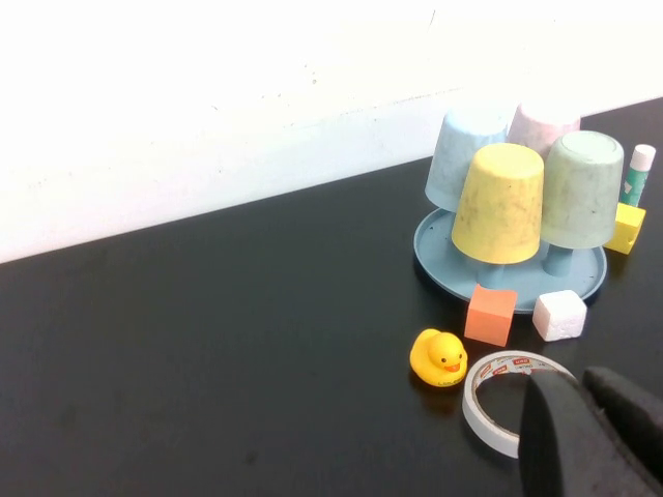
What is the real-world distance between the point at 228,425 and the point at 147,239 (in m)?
0.264

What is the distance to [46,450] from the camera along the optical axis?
1.476 feet

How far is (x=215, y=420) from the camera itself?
0.478 metres

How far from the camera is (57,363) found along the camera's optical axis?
0.515m

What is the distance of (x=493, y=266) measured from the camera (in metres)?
0.604

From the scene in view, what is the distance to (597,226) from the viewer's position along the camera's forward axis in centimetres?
57.7

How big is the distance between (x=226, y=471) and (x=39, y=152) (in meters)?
0.336

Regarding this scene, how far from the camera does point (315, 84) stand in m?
0.689

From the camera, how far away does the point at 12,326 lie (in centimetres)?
55.1

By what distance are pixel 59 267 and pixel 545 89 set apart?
67.1cm

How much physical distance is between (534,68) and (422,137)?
0.615ft

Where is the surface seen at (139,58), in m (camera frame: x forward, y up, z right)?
(0.573, 0.177, -0.175)

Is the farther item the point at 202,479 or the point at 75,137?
the point at 75,137

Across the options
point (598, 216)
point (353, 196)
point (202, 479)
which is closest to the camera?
point (202, 479)

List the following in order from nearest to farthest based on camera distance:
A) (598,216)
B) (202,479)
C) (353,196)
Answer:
(202,479), (598,216), (353,196)

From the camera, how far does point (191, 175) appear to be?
0.670m

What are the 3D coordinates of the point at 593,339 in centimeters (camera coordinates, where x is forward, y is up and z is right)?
(57.2, -7.6, 23.4)

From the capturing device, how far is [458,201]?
62.7cm

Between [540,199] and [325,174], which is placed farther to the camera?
[325,174]

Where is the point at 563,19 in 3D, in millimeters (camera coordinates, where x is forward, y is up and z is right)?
(831, 308, 300)

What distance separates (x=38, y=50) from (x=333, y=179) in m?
0.356

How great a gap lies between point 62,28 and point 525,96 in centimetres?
60.1

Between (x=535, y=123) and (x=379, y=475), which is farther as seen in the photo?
(x=535, y=123)
